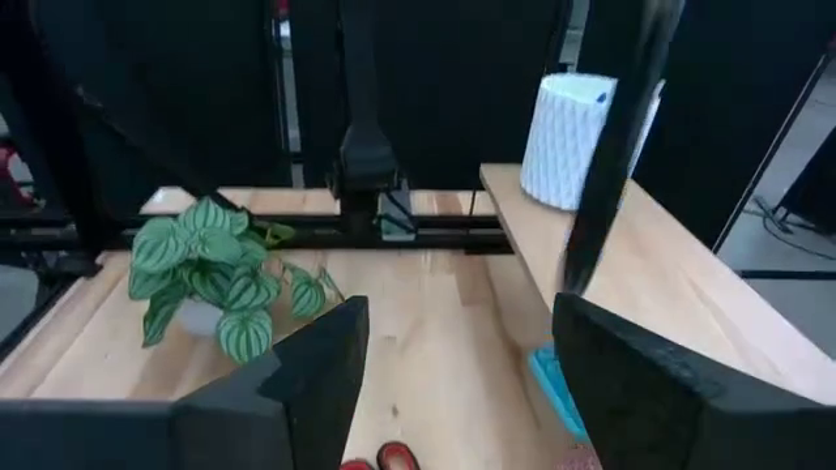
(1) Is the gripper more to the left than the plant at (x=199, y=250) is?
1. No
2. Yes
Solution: 1
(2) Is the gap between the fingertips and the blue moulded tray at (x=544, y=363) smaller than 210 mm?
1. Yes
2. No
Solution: 2
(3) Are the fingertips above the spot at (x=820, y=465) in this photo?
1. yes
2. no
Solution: 1
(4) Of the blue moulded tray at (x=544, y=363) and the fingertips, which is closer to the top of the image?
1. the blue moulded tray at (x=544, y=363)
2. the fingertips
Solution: 2
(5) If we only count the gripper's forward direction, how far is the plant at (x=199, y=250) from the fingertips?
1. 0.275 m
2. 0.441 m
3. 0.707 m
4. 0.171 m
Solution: 1
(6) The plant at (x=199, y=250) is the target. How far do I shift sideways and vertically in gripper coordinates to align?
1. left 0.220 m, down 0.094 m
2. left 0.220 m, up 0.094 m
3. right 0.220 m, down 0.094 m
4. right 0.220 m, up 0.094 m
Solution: 1
